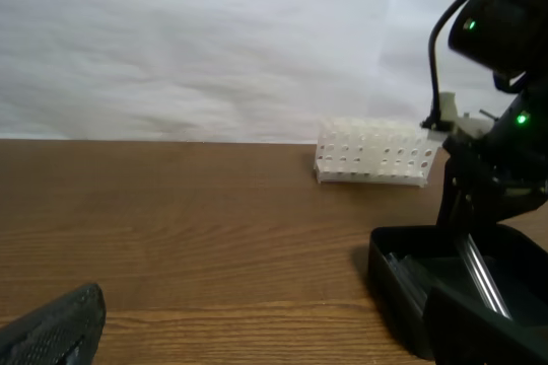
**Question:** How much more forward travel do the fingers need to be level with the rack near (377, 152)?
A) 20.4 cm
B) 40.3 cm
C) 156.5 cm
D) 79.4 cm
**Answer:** B

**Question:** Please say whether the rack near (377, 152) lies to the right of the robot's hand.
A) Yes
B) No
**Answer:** A

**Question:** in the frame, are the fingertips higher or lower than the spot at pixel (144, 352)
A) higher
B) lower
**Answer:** A

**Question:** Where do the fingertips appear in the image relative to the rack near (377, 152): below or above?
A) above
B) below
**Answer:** B

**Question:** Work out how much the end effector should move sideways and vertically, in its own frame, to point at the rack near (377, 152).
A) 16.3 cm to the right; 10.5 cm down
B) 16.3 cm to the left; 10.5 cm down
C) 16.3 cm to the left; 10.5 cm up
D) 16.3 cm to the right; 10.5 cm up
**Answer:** A

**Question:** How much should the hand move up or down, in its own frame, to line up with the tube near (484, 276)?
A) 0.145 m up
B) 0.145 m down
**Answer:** B

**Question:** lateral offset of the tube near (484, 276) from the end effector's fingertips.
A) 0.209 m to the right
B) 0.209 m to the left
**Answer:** A

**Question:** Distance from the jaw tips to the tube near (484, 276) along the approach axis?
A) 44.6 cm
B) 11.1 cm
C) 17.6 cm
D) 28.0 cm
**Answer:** C

